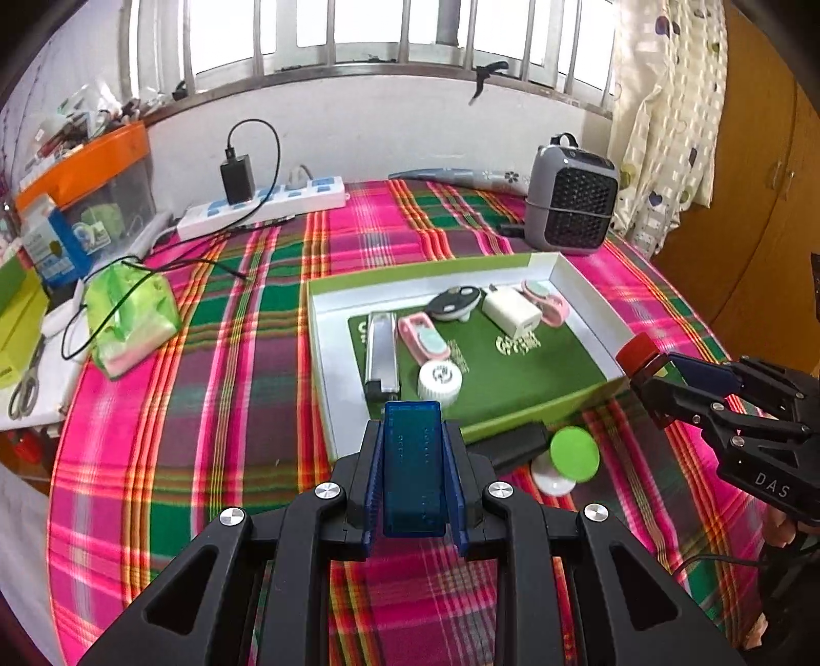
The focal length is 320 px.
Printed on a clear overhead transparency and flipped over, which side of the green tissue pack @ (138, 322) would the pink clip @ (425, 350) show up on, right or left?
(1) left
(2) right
(1)
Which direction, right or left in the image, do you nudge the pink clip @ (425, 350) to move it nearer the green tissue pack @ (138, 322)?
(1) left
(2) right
(1)
